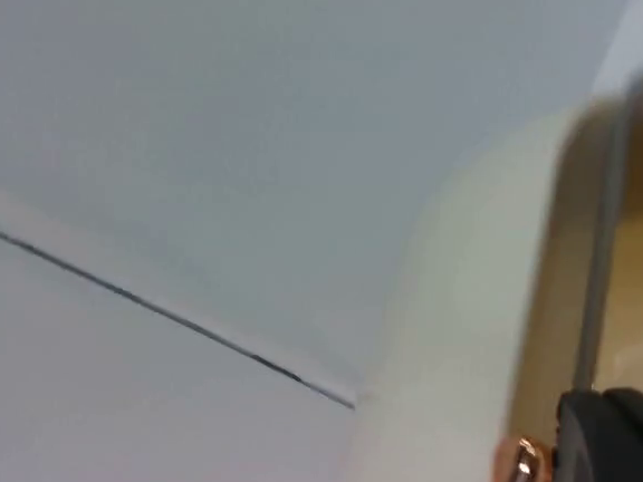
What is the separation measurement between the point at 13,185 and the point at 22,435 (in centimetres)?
12.9

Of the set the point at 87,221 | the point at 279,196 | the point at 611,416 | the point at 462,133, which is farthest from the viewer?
the point at 462,133

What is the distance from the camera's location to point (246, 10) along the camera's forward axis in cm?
37.9

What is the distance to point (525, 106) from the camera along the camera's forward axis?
529 mm

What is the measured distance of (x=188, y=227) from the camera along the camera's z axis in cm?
38.5

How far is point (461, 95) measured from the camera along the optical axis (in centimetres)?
48.6

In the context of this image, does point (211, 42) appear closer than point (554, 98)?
Yes

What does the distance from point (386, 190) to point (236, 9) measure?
15.4 centimetres

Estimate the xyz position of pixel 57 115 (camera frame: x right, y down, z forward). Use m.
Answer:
(-0.127, -0.060, 0.335)

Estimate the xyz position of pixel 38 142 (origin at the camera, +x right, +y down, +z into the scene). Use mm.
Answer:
(-135, -47, 332)

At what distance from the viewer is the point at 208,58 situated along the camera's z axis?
1.221 feet

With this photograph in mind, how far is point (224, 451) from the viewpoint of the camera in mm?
435

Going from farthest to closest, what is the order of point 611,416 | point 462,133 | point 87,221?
1. point 462,133
2. point 87,221
3. point 611,416

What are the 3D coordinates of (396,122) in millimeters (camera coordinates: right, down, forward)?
(50, -79, 455)

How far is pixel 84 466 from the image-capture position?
38.0 centimetres

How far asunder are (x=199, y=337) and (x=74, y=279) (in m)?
0.082

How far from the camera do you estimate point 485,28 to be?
0.487m

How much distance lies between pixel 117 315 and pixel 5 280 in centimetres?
6.0

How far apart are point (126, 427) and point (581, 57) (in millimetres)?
442

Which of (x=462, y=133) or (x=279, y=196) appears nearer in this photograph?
(x=279, y=196)

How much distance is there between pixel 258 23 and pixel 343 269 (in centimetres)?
16.3

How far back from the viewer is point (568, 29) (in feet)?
1.781

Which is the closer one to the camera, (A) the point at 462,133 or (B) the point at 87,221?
(B) the point at 87,221
